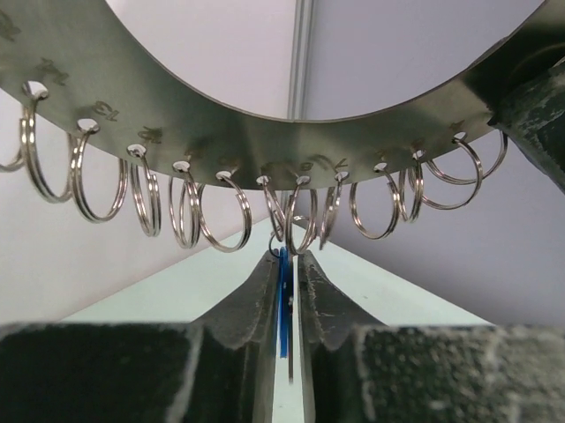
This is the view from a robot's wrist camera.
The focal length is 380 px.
> Determine whether the point at (x=206, y=60) or the point at (x=353, y=169) is closer to the camera. Format: JSON
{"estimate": "point at (x=353, y=169)"}
> Where along the depth axis is the point at (x=478, y=92), counting from the camera (centimeters)? Format: JSON
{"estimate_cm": 9.4}
> What's the distance to the point at (x=103, y=254) from the camera position (centimeters)? Format: JSON
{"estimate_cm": 63.4}
> The point at (x=10, y=297) — depth (centimeters)? Format: JSON
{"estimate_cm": 54.6}
> the camera and the point at (x=190, y=260) more than 49 cm apart? Format: JSON
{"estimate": true}
